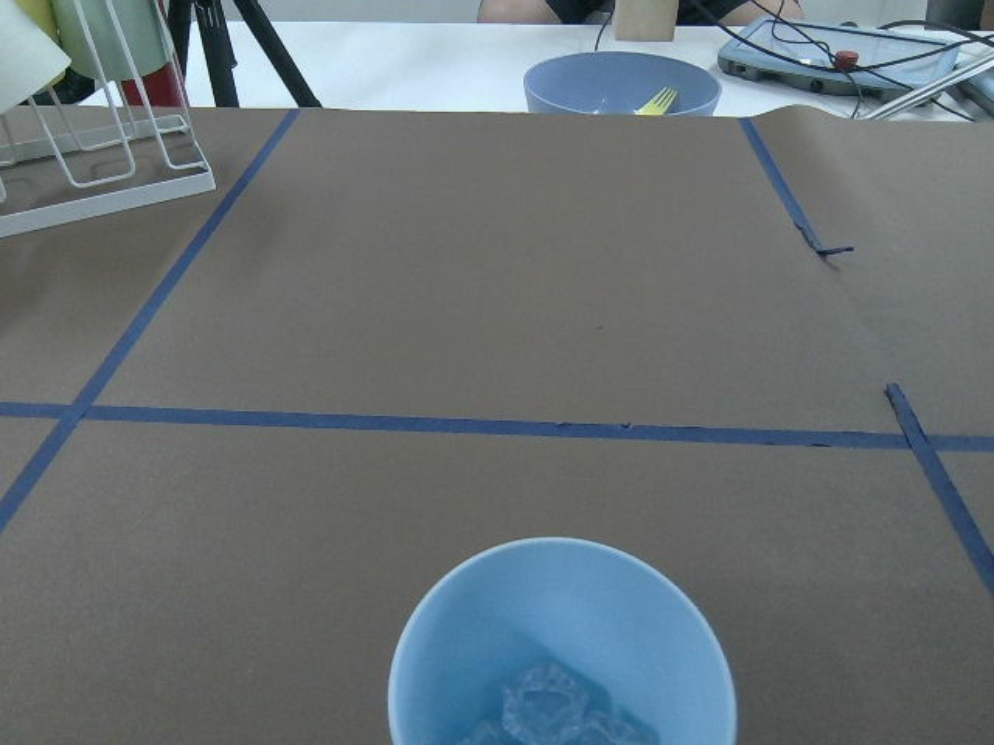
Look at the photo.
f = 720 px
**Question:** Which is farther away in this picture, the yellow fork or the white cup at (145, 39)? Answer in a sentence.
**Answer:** Checking the yellow fork against the white cup at (145, 39), the farther from the camera turns out to be the yellow fork.

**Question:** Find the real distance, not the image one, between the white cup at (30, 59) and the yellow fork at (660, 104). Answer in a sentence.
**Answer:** The segment joining the white cup at (30, 59) and the yellow fork at (660, 104) has a length of 58.3 cm.

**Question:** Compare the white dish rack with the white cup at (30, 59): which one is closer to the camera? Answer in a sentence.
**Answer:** Looking at the white dish rack and the white cup at (30, 59), what sits nearer the lens is the white cup.

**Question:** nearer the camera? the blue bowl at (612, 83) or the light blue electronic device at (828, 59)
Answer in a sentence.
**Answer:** Comparing how far the blue bowl at (612, 83) and the light blue electronic device at (828, 59) are from the camera, the nearer is the blue bowl.

